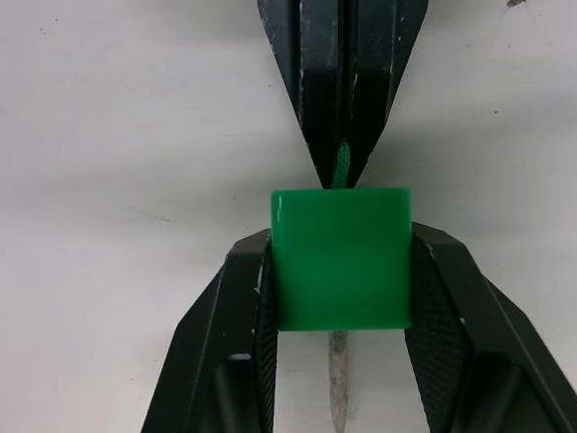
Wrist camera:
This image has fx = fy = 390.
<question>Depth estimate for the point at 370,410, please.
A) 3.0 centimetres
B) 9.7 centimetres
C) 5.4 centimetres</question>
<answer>B) 9.7 centimetres</answer>
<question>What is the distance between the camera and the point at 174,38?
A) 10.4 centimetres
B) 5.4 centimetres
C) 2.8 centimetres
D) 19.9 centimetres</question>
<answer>A) 10.4 centimetres</answer>
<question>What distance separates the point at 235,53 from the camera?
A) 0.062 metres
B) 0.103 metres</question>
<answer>B) 0.103 metres</answer>
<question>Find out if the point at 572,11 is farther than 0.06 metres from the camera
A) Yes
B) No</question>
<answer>A) Yes</answer>
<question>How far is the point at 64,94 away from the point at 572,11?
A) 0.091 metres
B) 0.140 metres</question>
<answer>B) 0.140 metres</answer>
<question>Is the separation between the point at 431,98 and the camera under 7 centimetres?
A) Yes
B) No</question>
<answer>B) No</answer>
